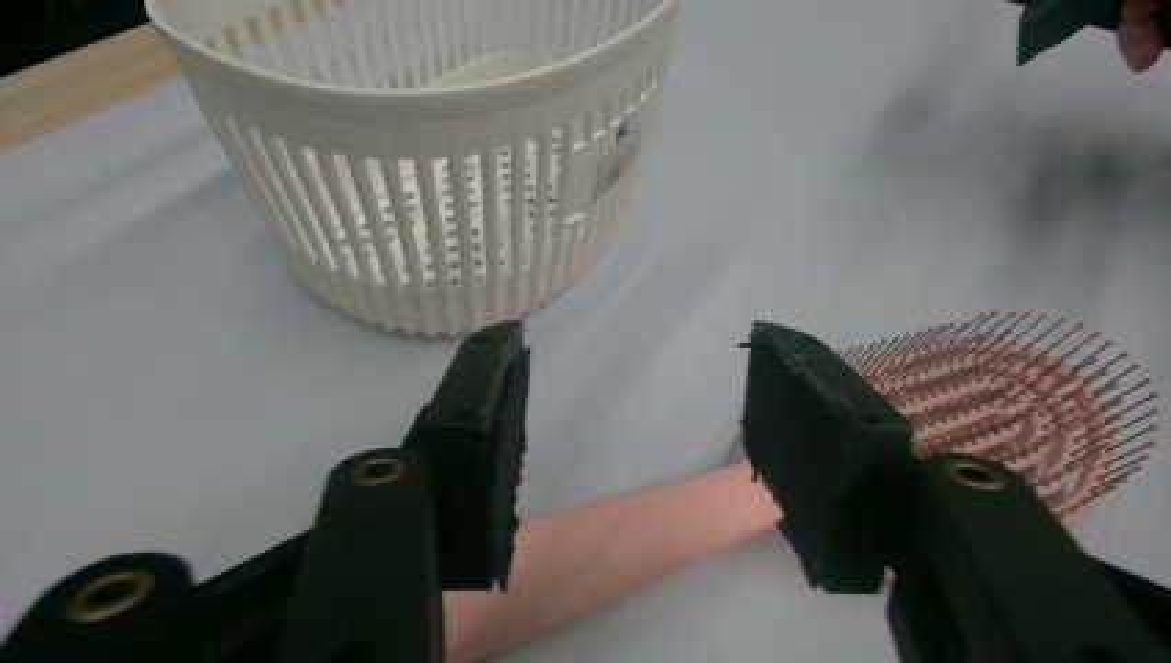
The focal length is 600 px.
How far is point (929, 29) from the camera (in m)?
0.397
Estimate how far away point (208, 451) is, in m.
0.186
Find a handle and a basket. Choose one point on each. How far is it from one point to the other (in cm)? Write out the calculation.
Handle: at (622, 534), depth ≈ 15.7 cm
Basket: at (429, 153), depth ≈ 14.3 cm
Offset across the image ≈ 10.7 cm
Depth offset = 15.7 - 14.3 = 1.4 cm
Straight-line distance = sqrt(offset across the image^2 + depth offset^2) = sqrt(10.7^2 + 1.4^2) = 10.8 cm
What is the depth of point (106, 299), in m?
0.215
